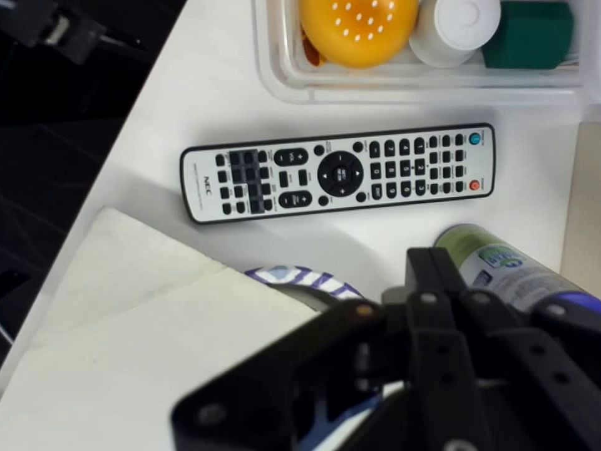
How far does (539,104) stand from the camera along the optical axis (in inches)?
12.56

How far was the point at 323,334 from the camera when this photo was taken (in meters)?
0.11

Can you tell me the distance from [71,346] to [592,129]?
385 mm

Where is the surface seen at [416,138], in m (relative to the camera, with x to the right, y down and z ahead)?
(0.079, -0.059, 0.306)

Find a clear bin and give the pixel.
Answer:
(307, 94)

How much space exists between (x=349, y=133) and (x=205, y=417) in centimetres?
25.4

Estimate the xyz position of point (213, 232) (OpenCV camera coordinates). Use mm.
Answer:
(-59, 5, 325)

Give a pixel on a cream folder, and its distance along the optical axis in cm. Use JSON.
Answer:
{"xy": [144, 351], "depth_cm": 30.7}

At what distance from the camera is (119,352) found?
307 mm

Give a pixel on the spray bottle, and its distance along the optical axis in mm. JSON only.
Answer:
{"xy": [501, 270], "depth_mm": 251}

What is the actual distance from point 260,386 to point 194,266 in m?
0.21

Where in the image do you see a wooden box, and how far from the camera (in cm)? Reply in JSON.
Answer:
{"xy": [595, 220], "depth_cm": 31.5}

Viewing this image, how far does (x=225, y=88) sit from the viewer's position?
30.2cm

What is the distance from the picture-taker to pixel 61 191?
38.80 inches

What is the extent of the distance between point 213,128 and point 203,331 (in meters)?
0.13

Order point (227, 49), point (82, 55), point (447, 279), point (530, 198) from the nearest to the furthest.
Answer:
point (447, 279)
point (82, 55)
point (227, 49)
point (530, 198)

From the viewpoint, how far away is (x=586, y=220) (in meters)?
0.33

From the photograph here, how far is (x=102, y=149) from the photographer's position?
3.160 feet

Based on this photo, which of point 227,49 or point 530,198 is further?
point 530,198

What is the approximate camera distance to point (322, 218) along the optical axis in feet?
1.07

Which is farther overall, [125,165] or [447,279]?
[125,165]

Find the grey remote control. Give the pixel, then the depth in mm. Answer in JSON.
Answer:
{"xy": [389, 170], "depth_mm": 310}
